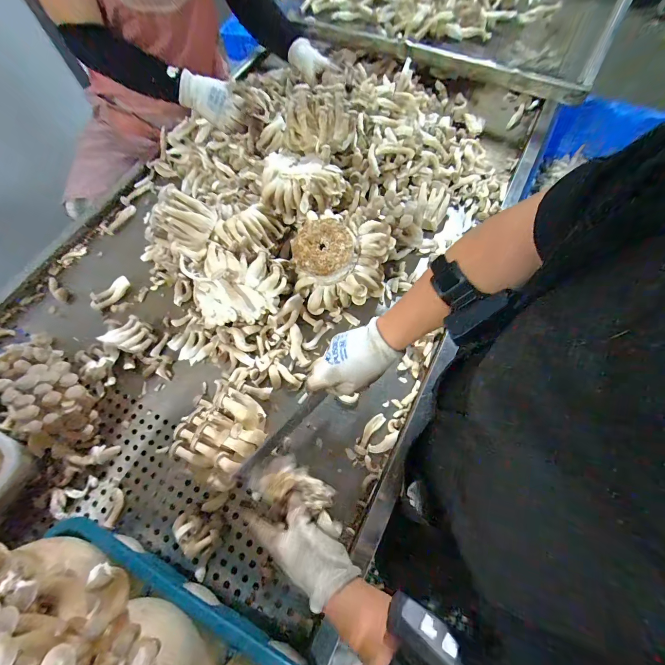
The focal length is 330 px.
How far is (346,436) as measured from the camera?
0.564 metres

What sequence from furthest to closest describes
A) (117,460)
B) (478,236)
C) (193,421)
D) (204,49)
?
(204,49) > (117,460) > (193,421) > (478,236)

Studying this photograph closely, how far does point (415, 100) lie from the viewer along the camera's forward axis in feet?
2.809

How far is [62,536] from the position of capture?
43.4 cm

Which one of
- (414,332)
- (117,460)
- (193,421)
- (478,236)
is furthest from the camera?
(117,460)

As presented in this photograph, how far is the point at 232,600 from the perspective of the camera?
0.477 metres

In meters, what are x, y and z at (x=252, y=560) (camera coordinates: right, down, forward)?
(-0.121, 0.347, 0.496)

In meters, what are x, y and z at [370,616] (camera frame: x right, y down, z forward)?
(0.037, 0.275, 0.317)

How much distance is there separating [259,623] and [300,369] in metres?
0.379

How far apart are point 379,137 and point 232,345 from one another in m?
0.610

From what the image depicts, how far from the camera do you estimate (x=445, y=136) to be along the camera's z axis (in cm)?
83.4

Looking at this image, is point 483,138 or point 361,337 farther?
point 483,138

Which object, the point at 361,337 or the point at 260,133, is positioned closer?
the point at 361,337

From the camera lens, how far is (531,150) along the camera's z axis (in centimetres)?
86.8

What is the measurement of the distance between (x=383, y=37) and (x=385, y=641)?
4.354 feet

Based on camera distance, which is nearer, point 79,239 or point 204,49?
point 79,239

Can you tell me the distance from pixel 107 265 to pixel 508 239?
84.6 centimetres

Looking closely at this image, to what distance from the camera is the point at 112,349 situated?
2.073 feet

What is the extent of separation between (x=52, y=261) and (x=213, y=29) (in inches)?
30.92

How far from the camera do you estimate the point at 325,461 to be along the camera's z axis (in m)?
0.539

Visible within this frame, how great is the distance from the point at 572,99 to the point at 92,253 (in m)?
1.206

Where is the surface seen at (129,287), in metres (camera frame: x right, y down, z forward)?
(-0.439, -0.097, 0.706)

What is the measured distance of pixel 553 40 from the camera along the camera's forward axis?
1145 millimetres
